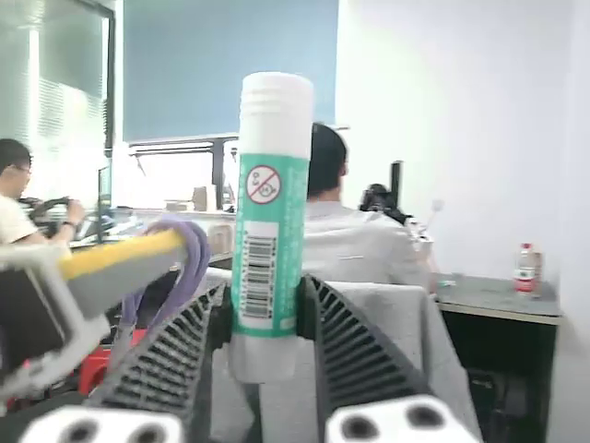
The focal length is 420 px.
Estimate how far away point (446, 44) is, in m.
1.993
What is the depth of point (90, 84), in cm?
334.9
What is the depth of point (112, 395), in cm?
8.6
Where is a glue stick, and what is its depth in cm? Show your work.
Pixel: (268, 217)
Opposite edges: (259, 382), (279, 72)
Apparent span = √((279 − 259)² + (382 − 72)²) = 311 px
Actual span ≈ 9.3 cm
Depth = focal length × actual span ÷ apparent span = 420 × 9.3 ÷ 311 = 12.6 cm
